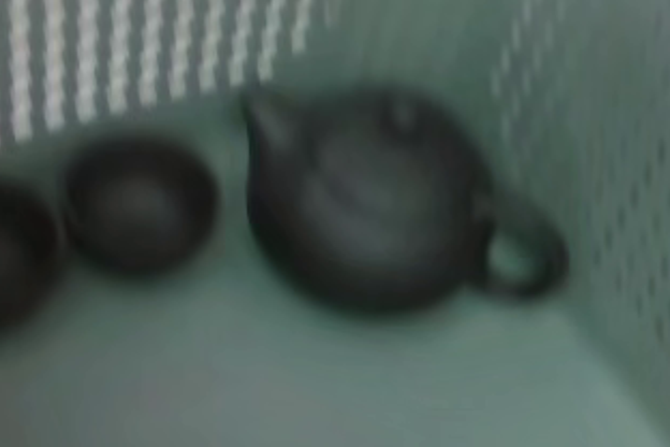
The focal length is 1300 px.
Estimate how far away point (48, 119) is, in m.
0.387
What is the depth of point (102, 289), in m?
0.402
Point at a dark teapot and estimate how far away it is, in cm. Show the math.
Location: (376, 207)
Opposite edges: (247, 202), (516, 197)
Span in the image = sqrt((516 - 247)^2 + (202 - 197)^2) = 269 px
Real span: about 8.6 cm
Distance = focal length * real span / span in the image = 1300 * 8.6 / 269 = 41.6 cm
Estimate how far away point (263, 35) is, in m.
0.410
